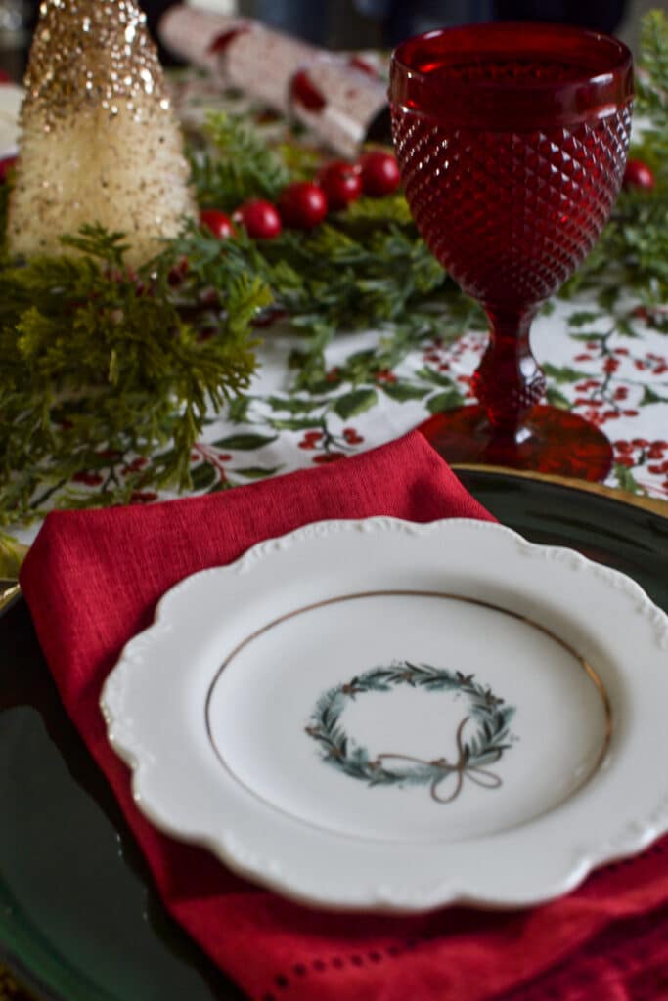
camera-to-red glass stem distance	25.3 inches
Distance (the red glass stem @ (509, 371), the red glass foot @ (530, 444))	1.3 inches
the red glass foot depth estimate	25.9 inches
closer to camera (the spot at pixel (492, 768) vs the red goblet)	The spot at pixel (492, 768)
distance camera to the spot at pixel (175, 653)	18.4 inches
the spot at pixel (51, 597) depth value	19.2 inches
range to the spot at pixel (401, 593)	19.6 inches
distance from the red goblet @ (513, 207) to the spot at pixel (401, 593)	6.6 inches
